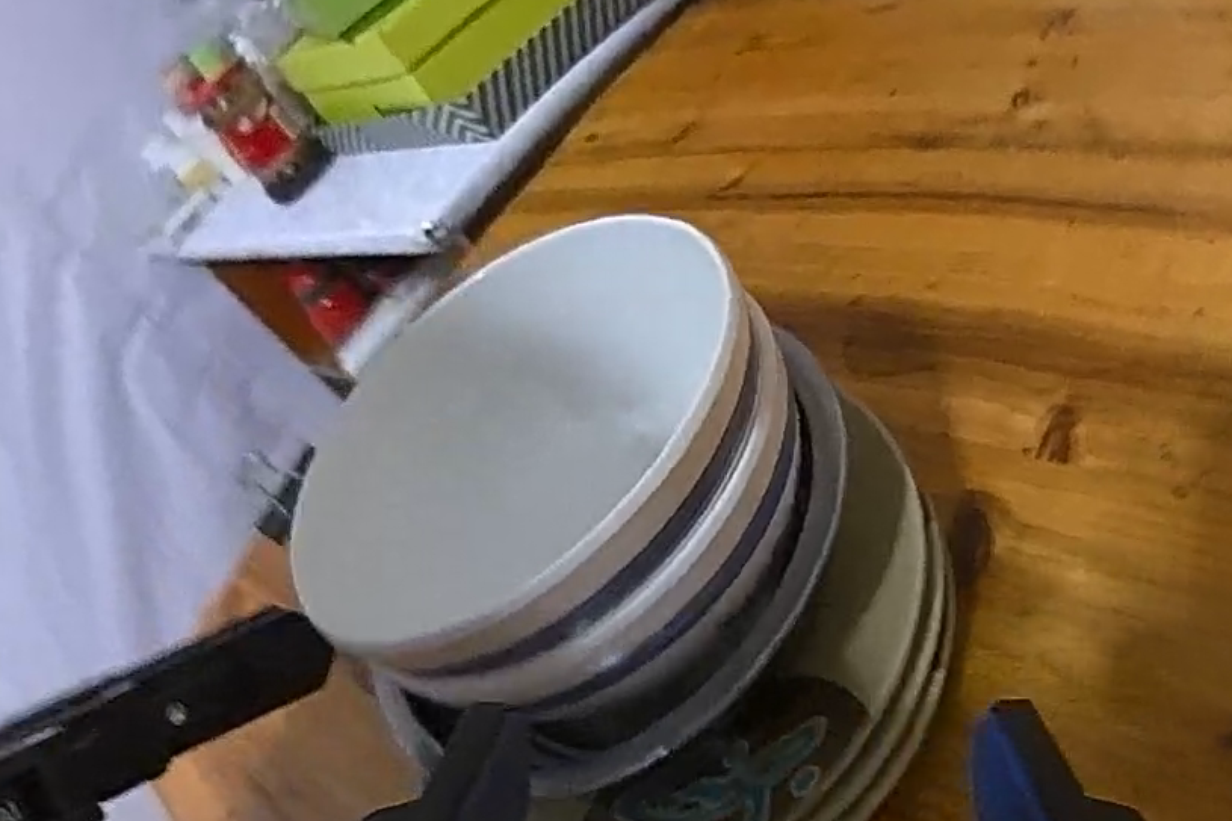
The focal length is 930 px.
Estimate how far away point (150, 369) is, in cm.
101.7
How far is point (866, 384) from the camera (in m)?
0.282
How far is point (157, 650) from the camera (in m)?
1.093
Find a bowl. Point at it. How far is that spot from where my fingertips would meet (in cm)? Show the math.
Where the fingertips would meet: pixel (751, 733), depth ≈ 12.9 cm
Bowl: pixel (557, 410), depth ≈ 19.3 cm
Forward = object depth - fingertip depth = 19.3 - 12.9 = 6.4 cm
Right of the fingertips ≈ -4.0 cm
Down from the fingertips ≈ -5.1 cm
Distance = √(forward² + right² + down²) = √(6.4² + (-4.0)² + (-5.1)²) = 9.1 cm
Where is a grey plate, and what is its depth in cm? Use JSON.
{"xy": [564, 771], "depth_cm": 16.7}
